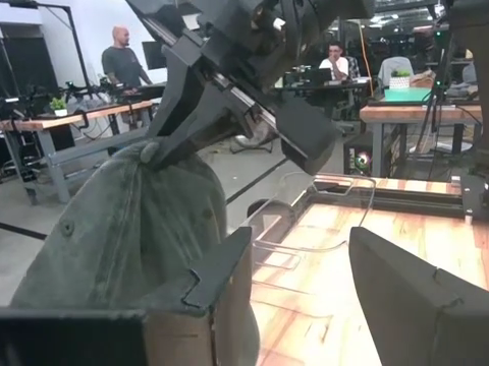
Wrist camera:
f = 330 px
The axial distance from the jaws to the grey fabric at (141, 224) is 88 millimeters.
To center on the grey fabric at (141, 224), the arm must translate left.
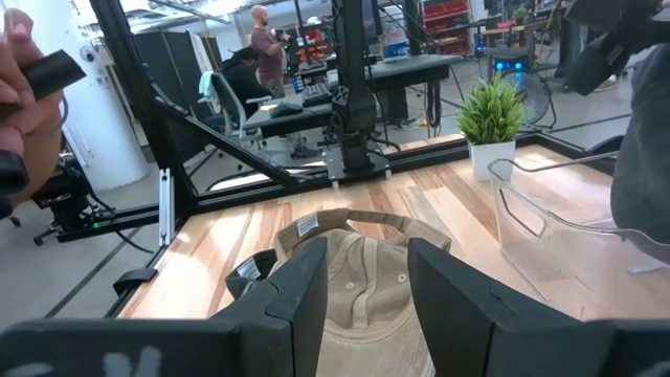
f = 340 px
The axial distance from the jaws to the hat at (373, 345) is 112 millimeters.
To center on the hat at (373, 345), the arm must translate right.
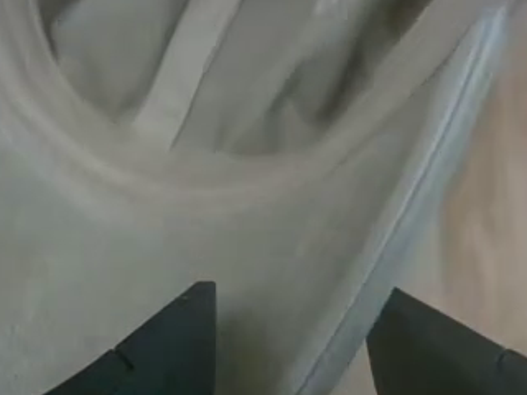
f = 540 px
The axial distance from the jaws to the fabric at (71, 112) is 48 millimeters.
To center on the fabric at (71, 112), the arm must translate left.
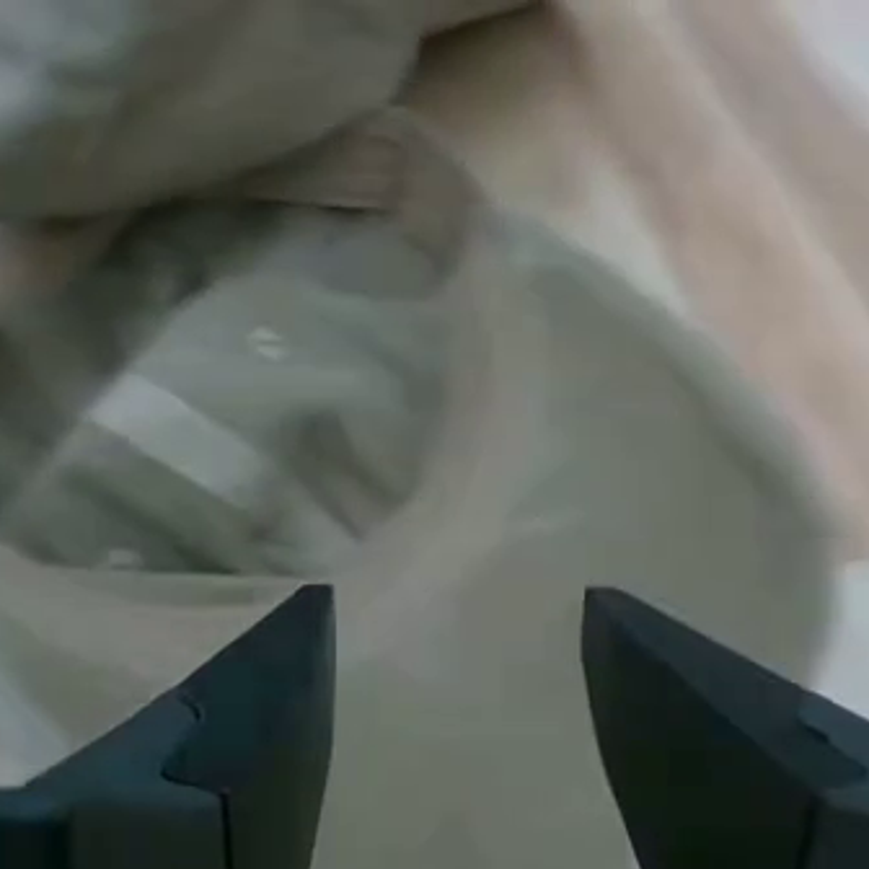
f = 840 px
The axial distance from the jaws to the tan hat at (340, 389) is 113 millimeters.
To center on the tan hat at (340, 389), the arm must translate left.
